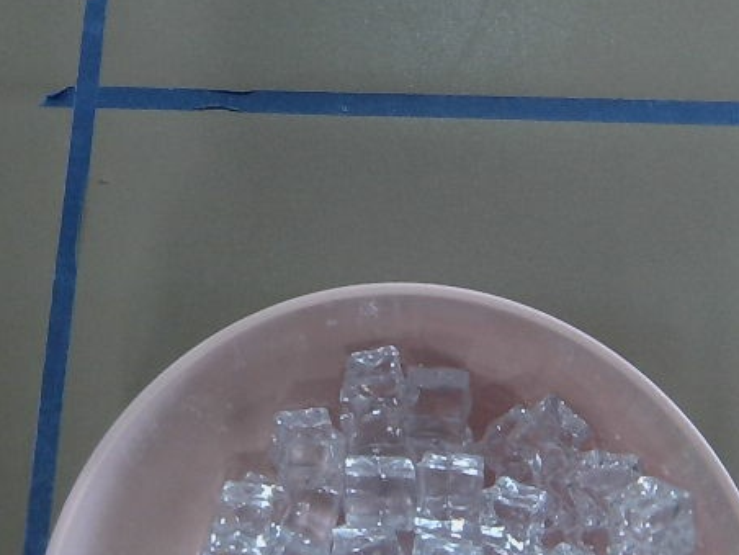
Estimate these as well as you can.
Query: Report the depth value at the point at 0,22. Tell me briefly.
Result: The point at 0,22 lies at roughly 0.338 metres from the camera.
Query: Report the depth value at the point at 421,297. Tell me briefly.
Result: The point at 421,297 lies at roughly 0.215 metres from the camera.
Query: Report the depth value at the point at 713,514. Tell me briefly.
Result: The point at 713,514 lies at roughly 0.212 metres from the camera.
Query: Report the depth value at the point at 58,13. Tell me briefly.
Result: The point at 58,13 lies at roughly 0.337 metres from the camera.
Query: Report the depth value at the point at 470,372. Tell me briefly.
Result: The point at 470,372 lies at roughly 0.257 metres from the camera.
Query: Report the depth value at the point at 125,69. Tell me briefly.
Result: The point at 125,69 lies at roughly 0.333 metres from the camera.
